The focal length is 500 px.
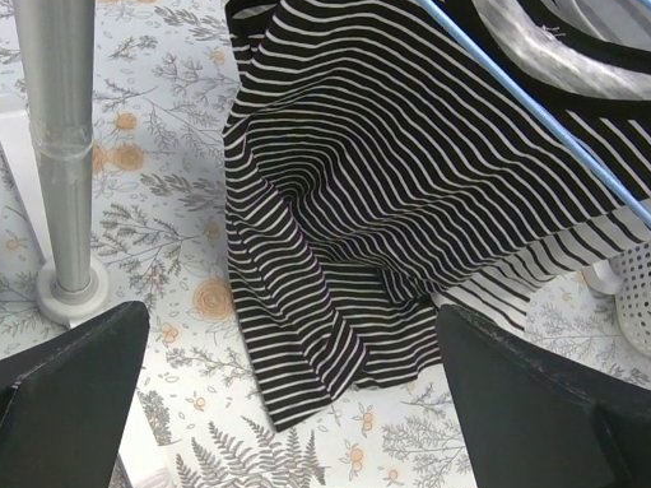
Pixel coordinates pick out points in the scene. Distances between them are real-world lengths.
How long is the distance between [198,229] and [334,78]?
0.721 ft

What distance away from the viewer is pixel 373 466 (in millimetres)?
470

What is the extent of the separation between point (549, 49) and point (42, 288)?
15.47 inches

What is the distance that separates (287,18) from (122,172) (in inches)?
10.36

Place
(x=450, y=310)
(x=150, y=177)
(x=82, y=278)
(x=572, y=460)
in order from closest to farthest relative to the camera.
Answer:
(x=572, y=460), (x=450, y=310), (x=82, y=278), (x=150, y=177)

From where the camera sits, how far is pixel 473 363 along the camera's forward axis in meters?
0.124

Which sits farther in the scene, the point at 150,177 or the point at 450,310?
the point at 150,177

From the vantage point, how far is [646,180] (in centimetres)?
30.7

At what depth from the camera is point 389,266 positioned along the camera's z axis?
475 mm

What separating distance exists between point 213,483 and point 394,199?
0.280 m

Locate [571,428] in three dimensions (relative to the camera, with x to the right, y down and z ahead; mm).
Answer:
(39, 29, 80)

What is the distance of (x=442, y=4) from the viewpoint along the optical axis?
0.890 ft

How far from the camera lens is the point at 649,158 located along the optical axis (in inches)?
11.64

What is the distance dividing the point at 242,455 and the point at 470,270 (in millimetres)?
253

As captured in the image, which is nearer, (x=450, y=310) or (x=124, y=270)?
(x=450, y=310)

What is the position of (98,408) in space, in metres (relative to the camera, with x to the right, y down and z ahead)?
(-0.053, 0.038, 0.112)

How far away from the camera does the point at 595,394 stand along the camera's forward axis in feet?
0.273

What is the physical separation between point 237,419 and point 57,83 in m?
0.336

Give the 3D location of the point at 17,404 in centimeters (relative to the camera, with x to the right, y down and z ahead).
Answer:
(-5.1, 2.7, 7.9)

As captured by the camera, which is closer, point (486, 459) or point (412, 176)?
point (486, 459)

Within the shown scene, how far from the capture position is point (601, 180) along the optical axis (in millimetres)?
300

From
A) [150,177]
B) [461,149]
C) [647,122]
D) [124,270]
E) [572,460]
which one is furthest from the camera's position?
[150,177]

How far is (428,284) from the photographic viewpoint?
0.473 m
